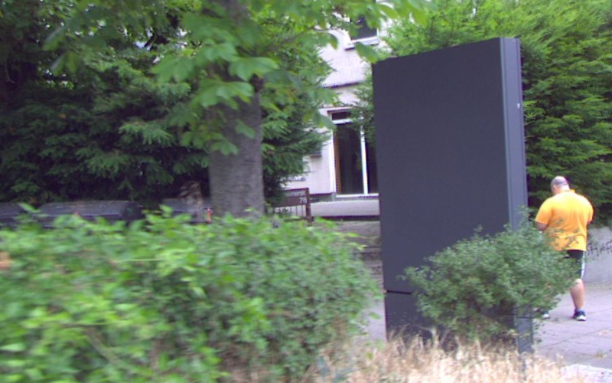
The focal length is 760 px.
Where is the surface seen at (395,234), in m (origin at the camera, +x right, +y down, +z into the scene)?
(0.75, 0.36, 6.77)

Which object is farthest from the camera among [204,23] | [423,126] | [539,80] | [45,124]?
[539,80]

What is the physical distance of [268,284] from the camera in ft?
37.1

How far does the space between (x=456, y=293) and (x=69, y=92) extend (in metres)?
7.92

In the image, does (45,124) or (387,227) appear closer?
(387,227)

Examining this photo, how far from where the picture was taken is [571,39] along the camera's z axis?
11.6 meters

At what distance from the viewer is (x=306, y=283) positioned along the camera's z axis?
11.7m

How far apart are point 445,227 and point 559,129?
656 cm

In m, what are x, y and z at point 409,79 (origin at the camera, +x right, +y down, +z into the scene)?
(0.83, -0.89, 6.53)

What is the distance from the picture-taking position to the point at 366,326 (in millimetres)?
8598

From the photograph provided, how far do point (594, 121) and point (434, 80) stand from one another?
21.0 feet

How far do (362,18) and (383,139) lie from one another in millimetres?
2758

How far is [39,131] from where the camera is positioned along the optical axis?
1029 cm

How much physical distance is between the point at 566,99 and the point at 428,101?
253 inches

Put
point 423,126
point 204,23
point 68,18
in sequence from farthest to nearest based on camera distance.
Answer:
point 423,126
point 68,18
point 204,23

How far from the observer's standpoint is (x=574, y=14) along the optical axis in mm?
12147

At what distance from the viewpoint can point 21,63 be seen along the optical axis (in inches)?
534

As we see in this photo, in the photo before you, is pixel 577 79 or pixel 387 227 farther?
pixel 577 79

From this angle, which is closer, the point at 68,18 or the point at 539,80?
the point at 68,18

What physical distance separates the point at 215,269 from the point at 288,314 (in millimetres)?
1146

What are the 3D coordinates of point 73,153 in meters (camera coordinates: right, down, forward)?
(-3.24, -0.51, 10.23)

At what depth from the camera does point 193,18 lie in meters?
4.12

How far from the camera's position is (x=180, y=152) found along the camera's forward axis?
412 inches
